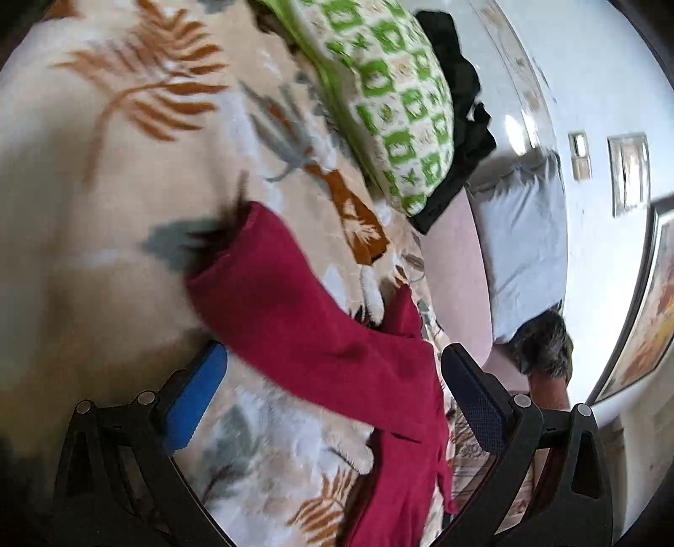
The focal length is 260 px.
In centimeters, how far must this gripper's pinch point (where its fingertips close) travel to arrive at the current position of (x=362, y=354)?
6.0

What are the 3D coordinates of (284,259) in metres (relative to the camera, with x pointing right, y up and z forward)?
(-0.028, 0.009, 0.142)

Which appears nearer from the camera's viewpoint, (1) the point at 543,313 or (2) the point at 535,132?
(2) the point at 535,132

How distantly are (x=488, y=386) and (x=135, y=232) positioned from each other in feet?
0.49

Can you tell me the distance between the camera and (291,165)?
213 millimetres

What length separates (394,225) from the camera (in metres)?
0.48

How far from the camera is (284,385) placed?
0.13 m

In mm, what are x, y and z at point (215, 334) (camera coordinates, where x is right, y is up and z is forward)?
(-56, -28, 112)

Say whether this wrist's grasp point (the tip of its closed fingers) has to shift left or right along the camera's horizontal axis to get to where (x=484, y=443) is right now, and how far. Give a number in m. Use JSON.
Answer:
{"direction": "right", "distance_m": 0.053}

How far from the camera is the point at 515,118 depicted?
20.56 inches

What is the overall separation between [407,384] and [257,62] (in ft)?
1.09

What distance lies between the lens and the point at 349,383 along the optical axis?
154 mm

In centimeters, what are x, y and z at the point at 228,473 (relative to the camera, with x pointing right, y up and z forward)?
(-5.1, -9.6, 9.0)

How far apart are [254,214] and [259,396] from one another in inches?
3.73

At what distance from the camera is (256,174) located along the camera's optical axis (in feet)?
0.53

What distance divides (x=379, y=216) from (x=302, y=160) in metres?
0.26

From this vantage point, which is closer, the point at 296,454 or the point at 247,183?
the point at 296,454

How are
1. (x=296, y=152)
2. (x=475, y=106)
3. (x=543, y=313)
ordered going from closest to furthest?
1. (x=296, y=152)
2. (x=475, y=106)
3. (x=543, y=313)

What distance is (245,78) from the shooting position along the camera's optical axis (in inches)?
6.60

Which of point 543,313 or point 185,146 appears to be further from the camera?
point 543,313

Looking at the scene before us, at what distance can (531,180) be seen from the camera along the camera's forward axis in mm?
533

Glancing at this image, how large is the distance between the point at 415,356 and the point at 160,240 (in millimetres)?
249

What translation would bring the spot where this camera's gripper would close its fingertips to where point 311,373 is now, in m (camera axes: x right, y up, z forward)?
(-0.013, -0.021, 0.009)

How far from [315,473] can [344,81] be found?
1.229ft

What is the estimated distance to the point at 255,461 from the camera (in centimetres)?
10.2

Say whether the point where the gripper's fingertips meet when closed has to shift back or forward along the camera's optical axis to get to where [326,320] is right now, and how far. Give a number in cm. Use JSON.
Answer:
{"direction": "forward", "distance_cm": 3.4}

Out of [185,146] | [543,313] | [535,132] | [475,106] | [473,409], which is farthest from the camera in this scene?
[543,313]
